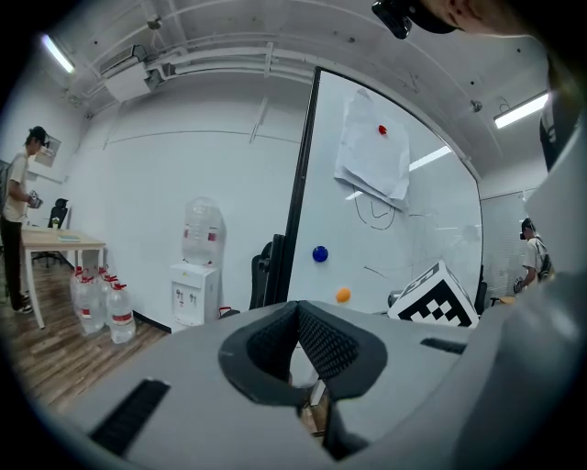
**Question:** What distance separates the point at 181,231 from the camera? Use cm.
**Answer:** Approx. 102.9 cm.

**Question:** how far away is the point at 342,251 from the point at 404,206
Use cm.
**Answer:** Approx. 20.9 cm.

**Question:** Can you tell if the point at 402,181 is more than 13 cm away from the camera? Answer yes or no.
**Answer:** Yes.

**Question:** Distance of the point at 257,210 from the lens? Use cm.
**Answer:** Approx. 114.2 cm.

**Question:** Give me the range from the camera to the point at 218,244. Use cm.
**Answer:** Approx. 101.4 cm.

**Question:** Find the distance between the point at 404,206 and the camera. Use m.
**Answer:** Approx. 0.289 m.

